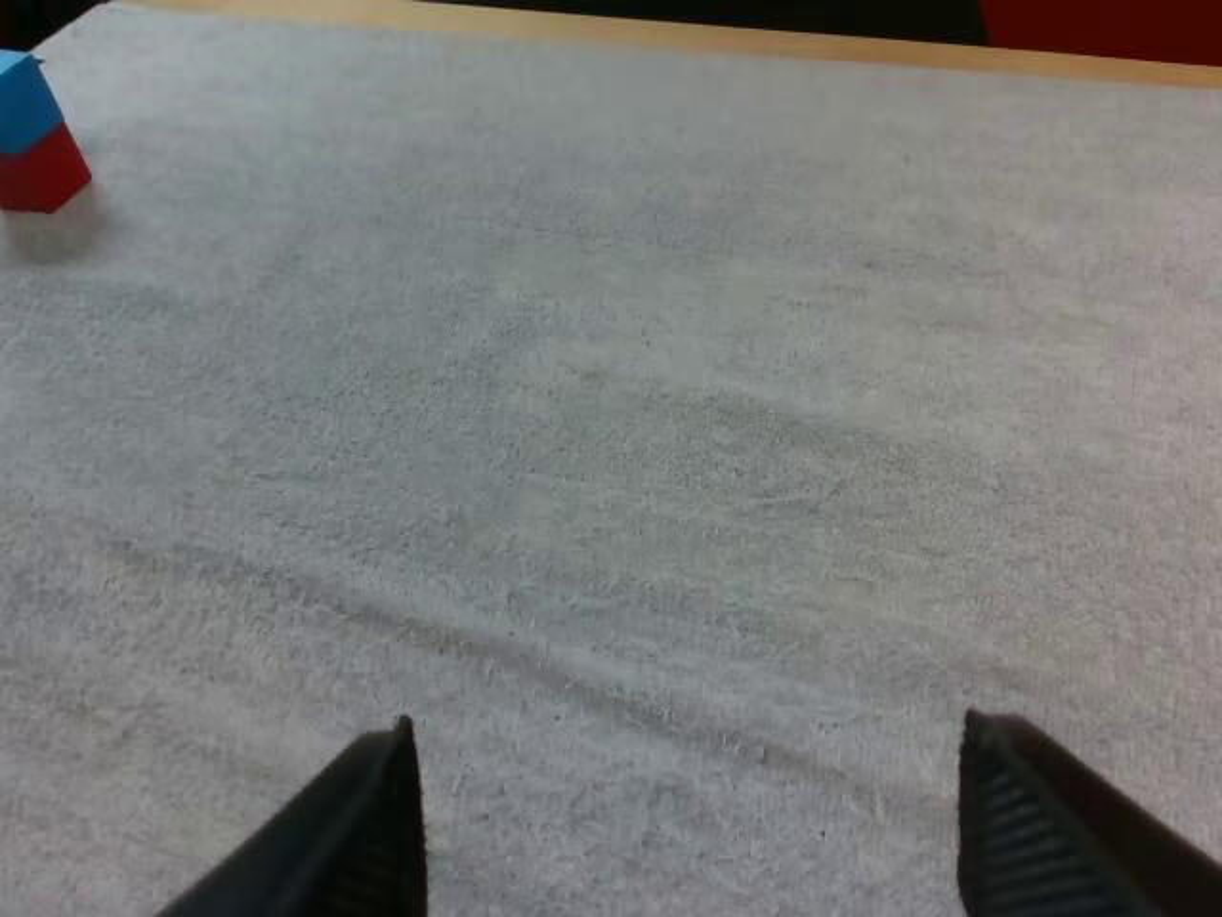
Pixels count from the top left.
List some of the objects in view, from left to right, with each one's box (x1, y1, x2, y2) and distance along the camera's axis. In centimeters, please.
- blue cube: [0, 50, 63, 157], 63.3 cm
- red cube: [0, 124, 92, 214], 65.1 cm

